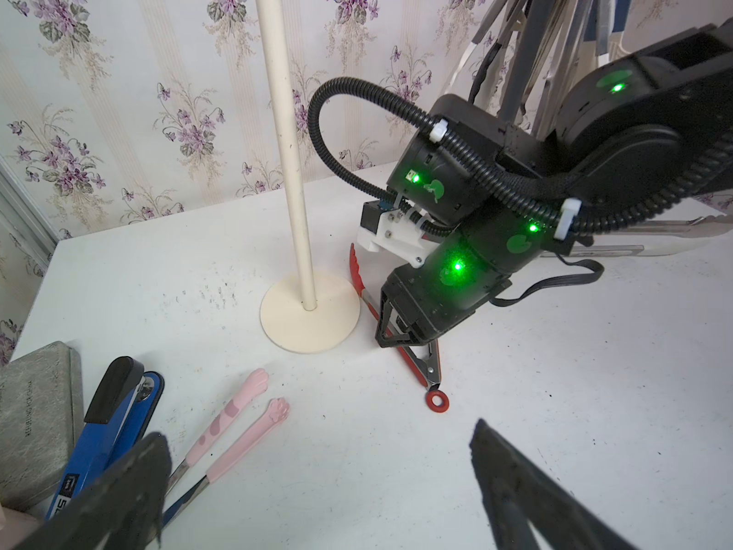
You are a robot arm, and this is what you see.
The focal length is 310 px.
If the image were rotated by two quarter turns, would the grey case seen at x=34, y=419 sit on the left or right?
Right

If this photo were flipped vertically, would the blue stapler seen at x=115, y=429 appear on the right or left side of the gripper?
Left

From the middle of the image, which direction, left or right, should a sideways sweep go so that it meets the grey case seen at x=34, y=419 on its way to the border?
Left

